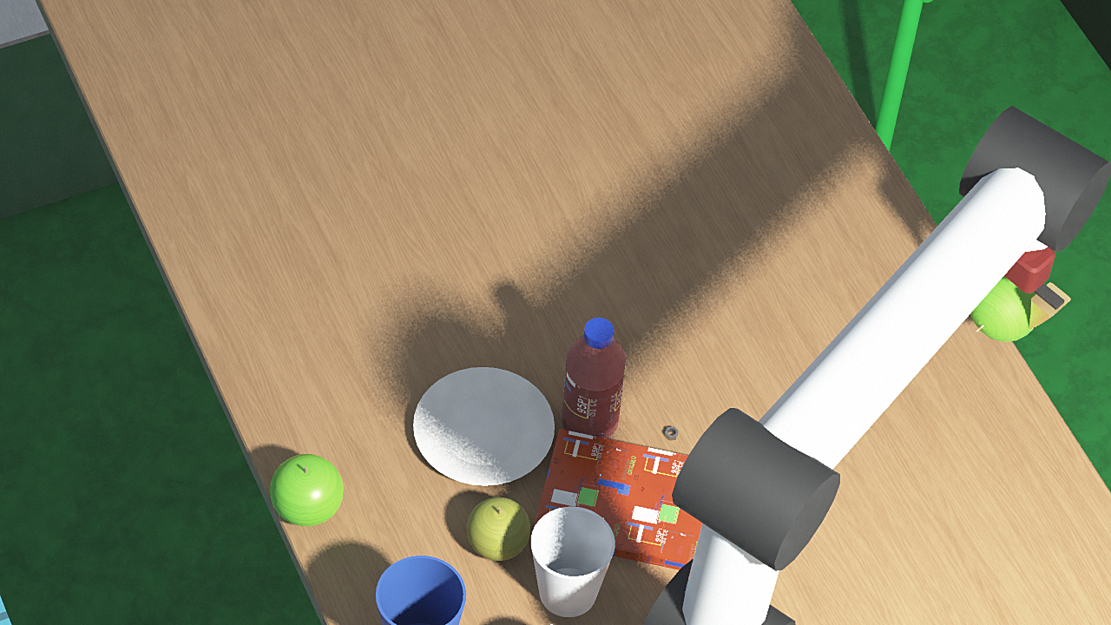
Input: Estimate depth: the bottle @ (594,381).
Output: 2.97 metres
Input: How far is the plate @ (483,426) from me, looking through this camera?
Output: 3.06 metres
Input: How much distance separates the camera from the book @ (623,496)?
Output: 3.01 metres
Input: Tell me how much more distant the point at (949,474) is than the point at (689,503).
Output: 0.50 metres
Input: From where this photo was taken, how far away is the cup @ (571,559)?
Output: 2.96 metres
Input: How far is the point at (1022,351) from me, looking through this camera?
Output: 4.25 metres
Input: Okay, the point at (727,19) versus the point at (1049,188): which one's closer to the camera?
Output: the point at (1049,188)
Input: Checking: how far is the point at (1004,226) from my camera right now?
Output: 2.75 metres
